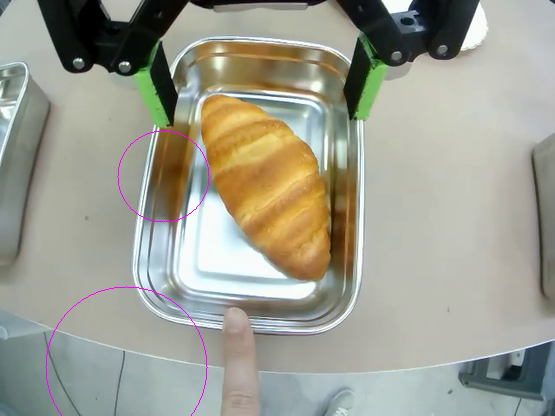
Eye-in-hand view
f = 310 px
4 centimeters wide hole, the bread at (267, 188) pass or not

No.

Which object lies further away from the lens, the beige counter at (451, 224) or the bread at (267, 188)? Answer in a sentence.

The beige counter is further.

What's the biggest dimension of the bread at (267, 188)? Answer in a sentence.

My estimate is 14.4 centimeters.

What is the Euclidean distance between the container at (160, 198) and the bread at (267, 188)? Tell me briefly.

6.9 centimeters

